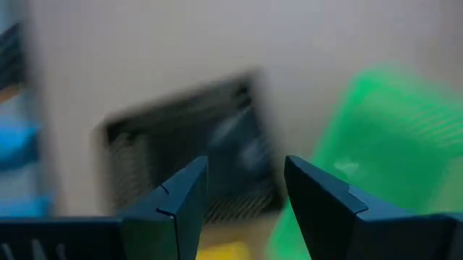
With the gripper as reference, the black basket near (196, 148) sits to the left.
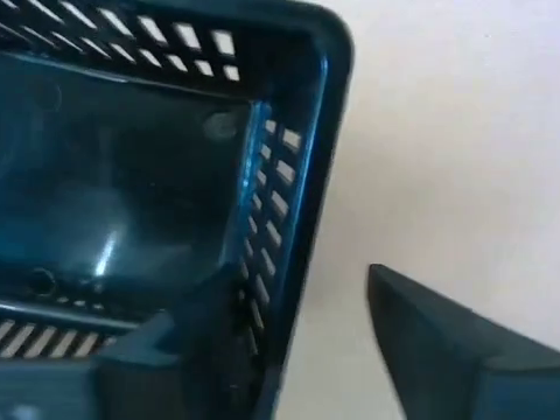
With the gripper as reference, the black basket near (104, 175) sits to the left.
